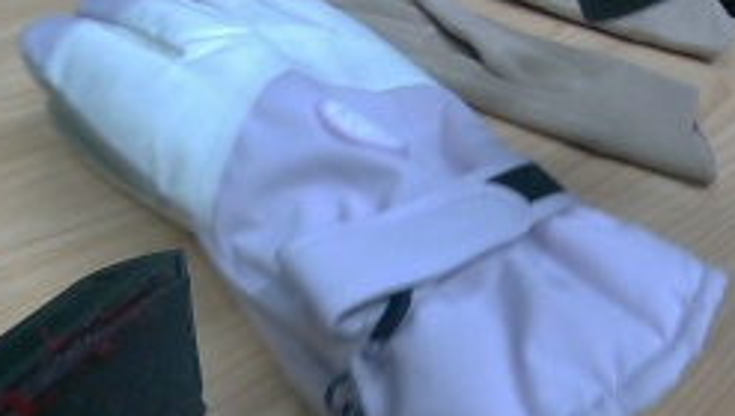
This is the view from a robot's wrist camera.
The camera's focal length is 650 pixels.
From the viewpoint, the spot at 557,40 is farther than the spot at 679,138 by approximately seven centimetres.
Measured from the camera, the spot at 75,31 is twenty-four centimetres away.
The spot at 168,322 has a depth from the camera of eight centimetres.
For the spot at 620,334 versus the spot at 328,185, closer to the camera is the spot at 620,334.
The z-distance from the camera to the spot at 468,167 is twenty centimetres.
A string stretched from the spot at 168,322 to the spot at 328,185 would measure eleven centimetres.
The spot at 557,40 lies at a distance from the spot at 75,31 of about twenty-seven centimetres.
